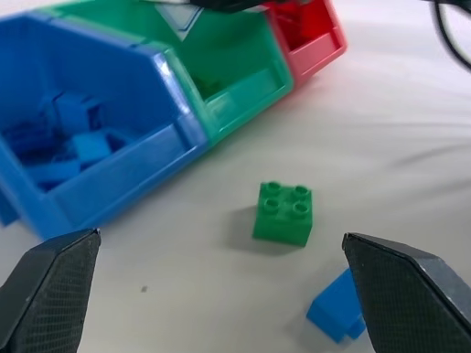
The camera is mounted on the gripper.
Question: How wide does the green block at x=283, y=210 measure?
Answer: around 32 millimeters

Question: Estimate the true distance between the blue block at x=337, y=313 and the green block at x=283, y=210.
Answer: around 70 millimeters

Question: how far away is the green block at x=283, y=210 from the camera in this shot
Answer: around 215 millimeters

